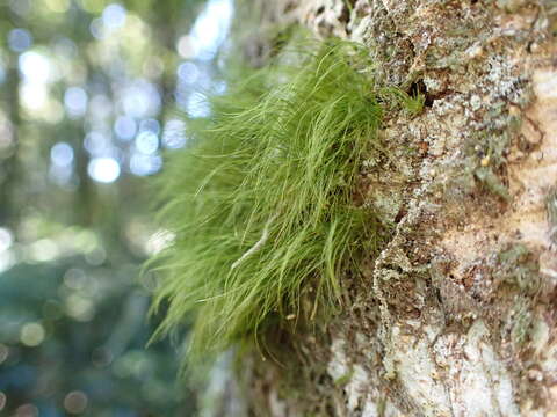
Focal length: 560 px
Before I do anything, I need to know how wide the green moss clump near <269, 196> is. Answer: 4.5 centimetres.
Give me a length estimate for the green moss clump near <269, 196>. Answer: 7.0 centimetres.
